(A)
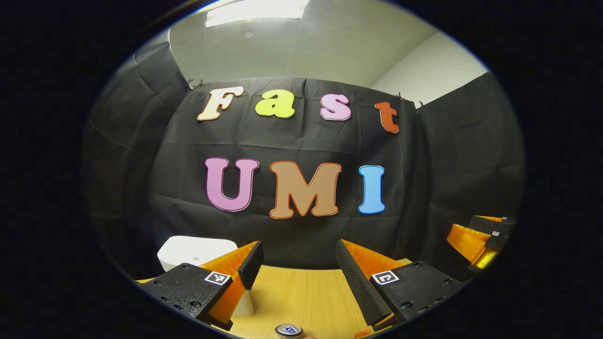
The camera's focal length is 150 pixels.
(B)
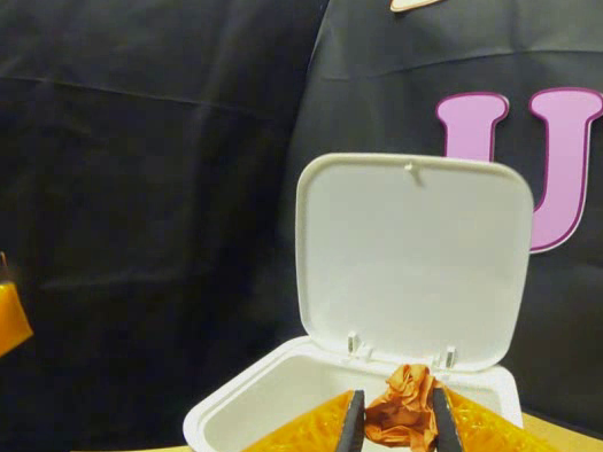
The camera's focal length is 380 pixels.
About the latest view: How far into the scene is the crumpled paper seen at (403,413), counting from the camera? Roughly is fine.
5 in
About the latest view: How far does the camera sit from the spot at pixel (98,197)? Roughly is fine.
37 in
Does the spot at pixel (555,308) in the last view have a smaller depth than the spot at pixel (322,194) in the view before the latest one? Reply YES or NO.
YES
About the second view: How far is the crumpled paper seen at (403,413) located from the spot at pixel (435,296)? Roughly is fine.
7 in
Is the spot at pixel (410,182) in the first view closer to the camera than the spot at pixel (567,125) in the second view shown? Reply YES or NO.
NO
